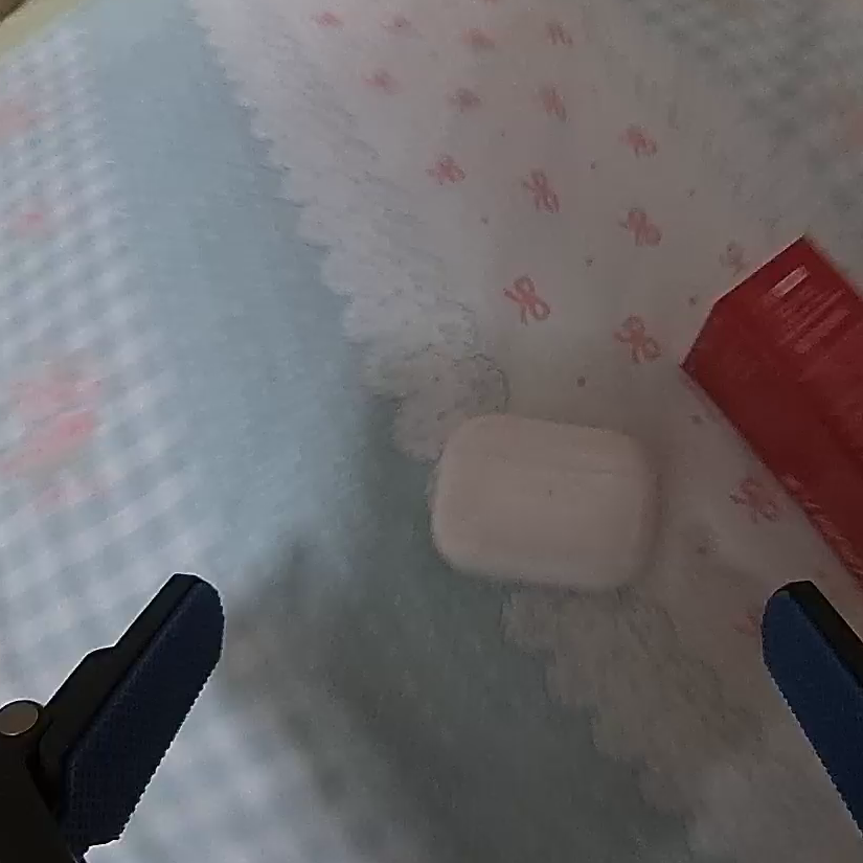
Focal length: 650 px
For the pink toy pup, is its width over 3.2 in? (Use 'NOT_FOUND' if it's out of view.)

NOT_FOUND

